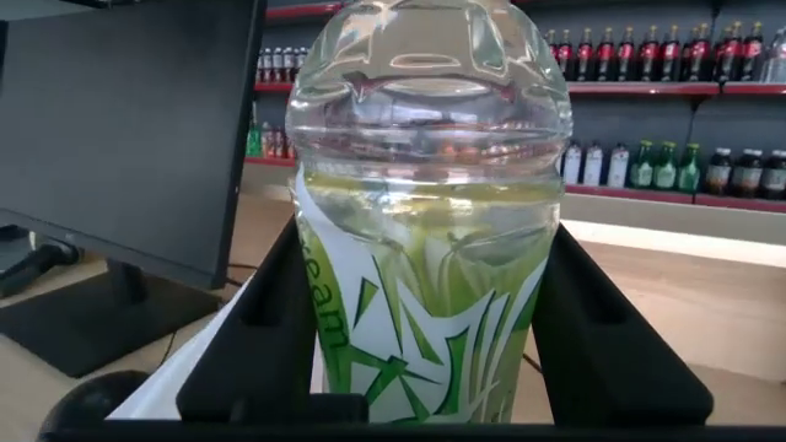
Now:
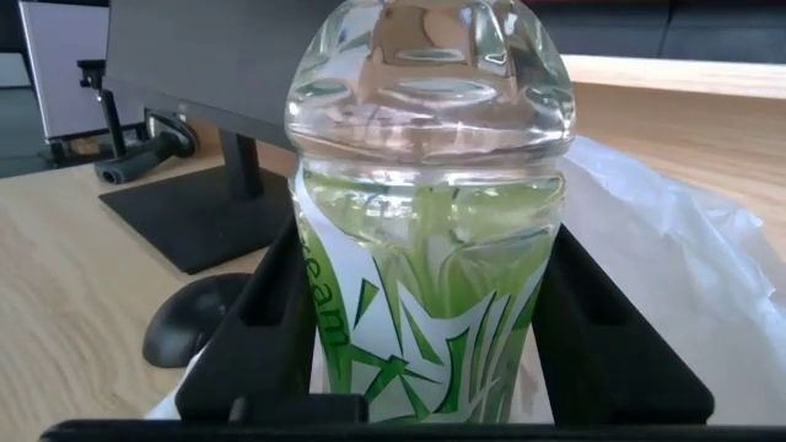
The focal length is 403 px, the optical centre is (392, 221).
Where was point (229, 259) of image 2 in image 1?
[112, 360]
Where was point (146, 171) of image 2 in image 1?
[27, 284]
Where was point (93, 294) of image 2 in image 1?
out of view
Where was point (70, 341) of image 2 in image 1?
out of view
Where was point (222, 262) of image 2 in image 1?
[107, 363]
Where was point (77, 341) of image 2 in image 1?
out of view
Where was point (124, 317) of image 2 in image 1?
[16, 421]
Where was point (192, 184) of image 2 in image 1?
[76, 295]
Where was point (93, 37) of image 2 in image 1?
out of view
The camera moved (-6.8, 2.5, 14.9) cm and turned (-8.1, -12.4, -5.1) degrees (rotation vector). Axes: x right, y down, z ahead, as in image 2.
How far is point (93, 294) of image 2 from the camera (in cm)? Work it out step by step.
Same point in image 1: out of view, so can't triangulate
Depth by eye ≈ 27.6 cm
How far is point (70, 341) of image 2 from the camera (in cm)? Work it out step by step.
Same point in image 1: out of view, so can't triangulate
Depth by eye ≈ 23.4 cm
